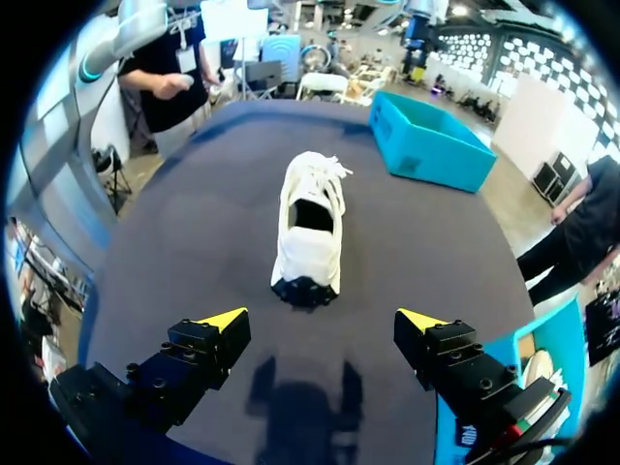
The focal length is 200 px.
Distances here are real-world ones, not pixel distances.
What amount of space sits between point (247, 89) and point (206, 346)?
2.91 meters

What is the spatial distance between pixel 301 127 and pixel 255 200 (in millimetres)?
360

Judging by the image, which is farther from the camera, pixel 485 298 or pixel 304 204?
pixel 485 298

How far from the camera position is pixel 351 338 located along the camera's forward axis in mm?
237

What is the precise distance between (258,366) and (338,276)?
0.16 metres

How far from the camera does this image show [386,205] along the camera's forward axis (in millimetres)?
392

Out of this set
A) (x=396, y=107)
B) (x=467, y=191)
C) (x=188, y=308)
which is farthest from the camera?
(x=396, y=107)

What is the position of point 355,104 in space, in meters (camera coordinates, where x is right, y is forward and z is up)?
(0.367, 2.006, 1.573)

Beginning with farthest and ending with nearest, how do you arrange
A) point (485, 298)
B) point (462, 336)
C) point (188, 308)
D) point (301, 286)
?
point (485, 298) → point (188, 308) → point (301, 286) → point (462, 336)

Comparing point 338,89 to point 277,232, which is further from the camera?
point 338,89

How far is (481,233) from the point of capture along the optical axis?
38.2 centimetres

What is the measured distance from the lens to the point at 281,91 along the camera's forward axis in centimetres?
259.4

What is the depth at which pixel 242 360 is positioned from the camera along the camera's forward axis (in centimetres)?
20.4

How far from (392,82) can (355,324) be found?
23.190ft

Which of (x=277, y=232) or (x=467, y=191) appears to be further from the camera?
(x=467, y=191)

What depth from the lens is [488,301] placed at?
0.28 m

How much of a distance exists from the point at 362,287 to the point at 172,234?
1.117 feet

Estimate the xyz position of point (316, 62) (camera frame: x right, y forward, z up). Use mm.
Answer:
(-109, 2164, 2571)

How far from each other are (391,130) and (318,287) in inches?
17.12

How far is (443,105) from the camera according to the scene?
416.8 centimetres

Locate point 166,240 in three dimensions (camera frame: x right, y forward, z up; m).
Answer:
(-0.286, 0.290, -0.005)

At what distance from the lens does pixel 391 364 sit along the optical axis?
8.52 inches

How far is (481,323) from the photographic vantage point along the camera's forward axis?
9.88 inches
